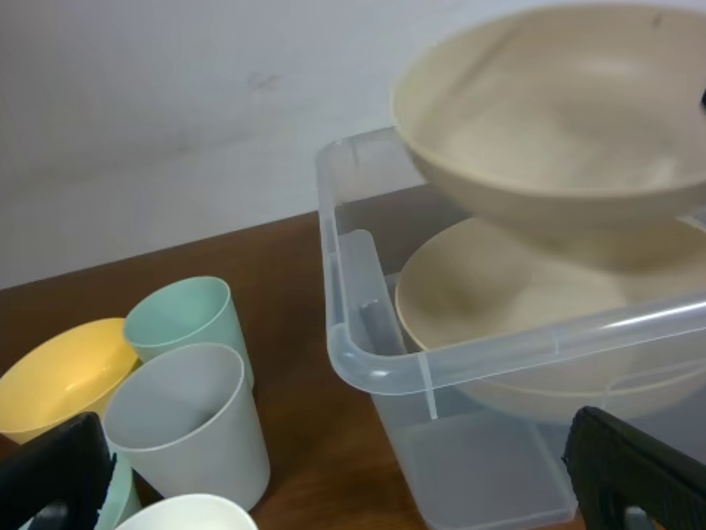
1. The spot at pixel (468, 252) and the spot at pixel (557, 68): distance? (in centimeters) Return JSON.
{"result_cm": 13.9}
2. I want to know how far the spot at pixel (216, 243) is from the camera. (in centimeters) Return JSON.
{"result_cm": 61.0}
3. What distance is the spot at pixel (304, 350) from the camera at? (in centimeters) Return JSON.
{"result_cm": 39.4}
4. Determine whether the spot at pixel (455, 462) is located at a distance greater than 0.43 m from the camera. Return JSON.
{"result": false}
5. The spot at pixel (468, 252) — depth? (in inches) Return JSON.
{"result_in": 14.7}
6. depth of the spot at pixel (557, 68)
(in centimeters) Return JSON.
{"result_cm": 31.6}
